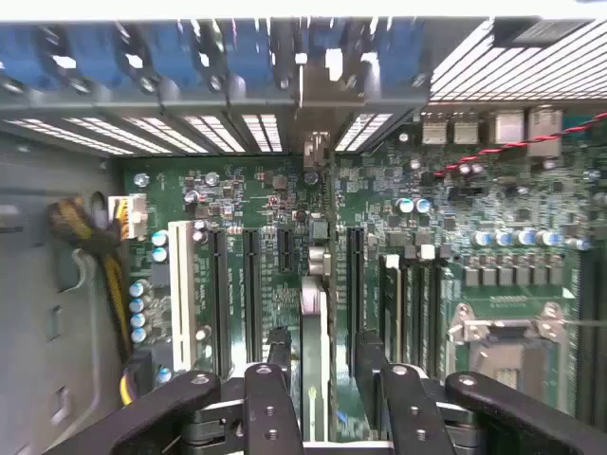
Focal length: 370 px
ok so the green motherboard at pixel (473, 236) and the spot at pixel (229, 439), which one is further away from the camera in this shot green motherboard at pixel (473, 236)
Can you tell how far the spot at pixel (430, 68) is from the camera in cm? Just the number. 11.2
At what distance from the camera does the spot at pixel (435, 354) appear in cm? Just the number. 22.9
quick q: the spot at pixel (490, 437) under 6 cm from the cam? No
